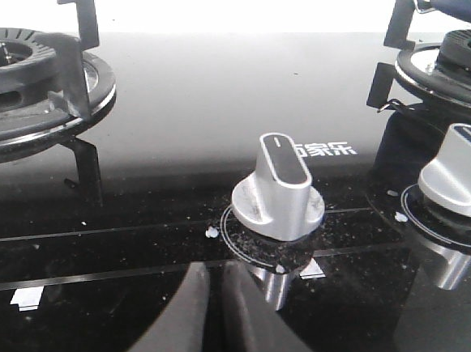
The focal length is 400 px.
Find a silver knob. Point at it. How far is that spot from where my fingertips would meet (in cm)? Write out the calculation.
Where the fingertips would meet: pixel (216, 291), depth ≈ 11.6 cm
Silver knob: pixel (278, 198), depth ≈ 16.0 cm
Ahead = object depth − fingertip depth = 16.0 − 11.6 = 4.4 cm
Right of the fingertips ≈ 2.5 cm
Down from the fingertips ≈ -2.5 cm
Straight-line distance = √(ahead² + right² + down²) = √(4.4² + 2.5² + (-2.5)²) = 5.6 cm
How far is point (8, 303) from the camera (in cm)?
15.4
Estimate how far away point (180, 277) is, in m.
0.166
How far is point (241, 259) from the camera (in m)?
0.169
